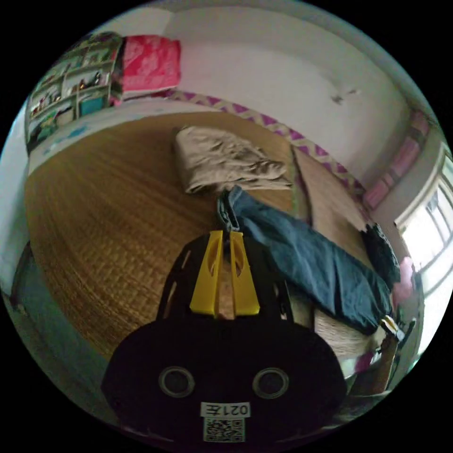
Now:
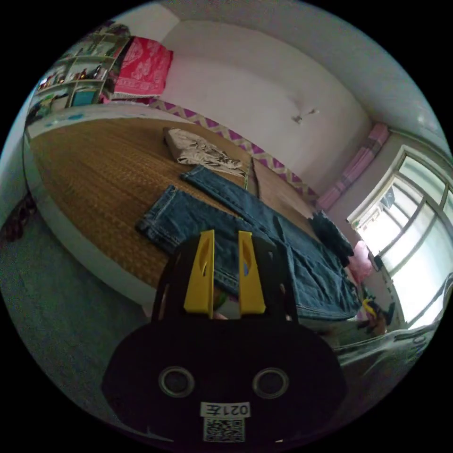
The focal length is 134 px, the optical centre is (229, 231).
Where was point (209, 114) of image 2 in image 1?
[236, 99]
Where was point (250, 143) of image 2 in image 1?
[287, 128]
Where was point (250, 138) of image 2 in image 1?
[287, 122]
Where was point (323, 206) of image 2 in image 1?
[371, 203]
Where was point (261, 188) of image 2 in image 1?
[312, 199]
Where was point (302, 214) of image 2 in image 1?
[355, 225]
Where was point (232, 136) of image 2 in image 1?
[265, 121]
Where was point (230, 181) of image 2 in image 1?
[274, 204]
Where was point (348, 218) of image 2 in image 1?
[396, 221]
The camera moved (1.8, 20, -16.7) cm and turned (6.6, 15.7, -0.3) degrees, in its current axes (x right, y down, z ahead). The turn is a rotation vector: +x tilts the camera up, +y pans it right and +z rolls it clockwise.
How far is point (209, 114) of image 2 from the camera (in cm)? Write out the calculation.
Same point in image 1: (236, 99)
Lens distortion: too large to triangulate
Depth ≈ 149.6 cm
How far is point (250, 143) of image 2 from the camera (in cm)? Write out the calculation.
Same point in image 1: (287, 128)
Lens distortion: too large to triangulate
Depth ≈ 173.7 cm
